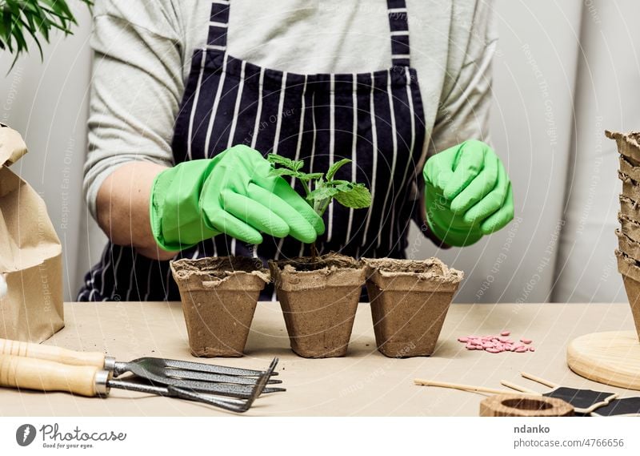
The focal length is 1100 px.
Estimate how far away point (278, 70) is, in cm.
133.8
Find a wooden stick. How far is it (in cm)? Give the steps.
Position in the image: (460, 386)
Edge pixels: (414, 380), (538, 394)
Apparent size = sqrt((538 - 414)**2 + (394 - 380)**2) = 125 px
Physical size ~ 10.6 cm
Depth = focal length * physical size / apparent size = 1100 * 10.6 / 125 = 93.3 cm
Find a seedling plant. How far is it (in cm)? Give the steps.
Position in the image: (322, 187)
Edge pixels: (267, 159), (367, 207)
Apparent size = sqrt((367 - 267)**2 + (207 - 159)**2) = 111 px
Physical size ~ 10.1 cm
Depth = focal length * physical size / apparent size = 1100 * 10.1 / 111 = 100.1 cm
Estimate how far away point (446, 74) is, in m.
1.41
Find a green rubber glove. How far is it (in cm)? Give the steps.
Position in the image: (228, 203)
Edge pixels: (151, 199), (311, 207)
Apparent size = sqrt((311 - 151)**2 + (207 - 199)**2) = 160 px
Physical size ~ 15.0 cm
Depth = focal length * physical size / apparent size = 1100 * 15.0 / 160 = 103.1 cm
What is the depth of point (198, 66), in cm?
133.0
